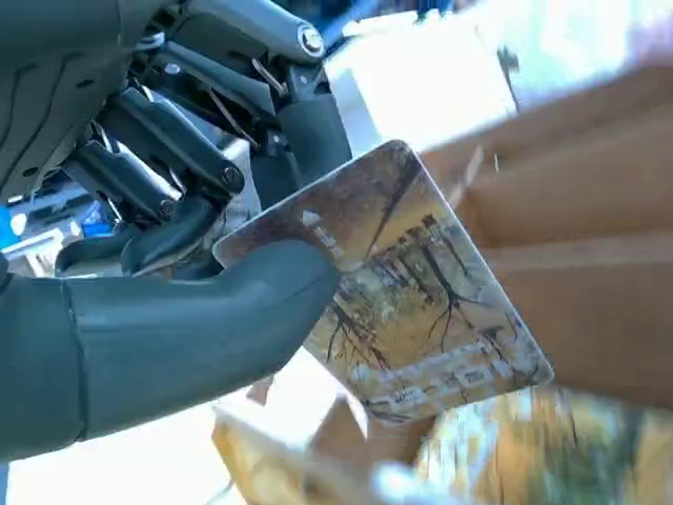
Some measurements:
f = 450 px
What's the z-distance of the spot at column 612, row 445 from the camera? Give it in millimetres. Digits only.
122
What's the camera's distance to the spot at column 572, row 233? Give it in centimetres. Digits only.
17.9
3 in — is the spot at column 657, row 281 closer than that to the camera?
No.
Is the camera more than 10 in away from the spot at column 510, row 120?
No.
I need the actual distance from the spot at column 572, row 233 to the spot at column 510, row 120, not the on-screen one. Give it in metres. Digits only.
0.058
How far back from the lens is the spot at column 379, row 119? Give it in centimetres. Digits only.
41.6
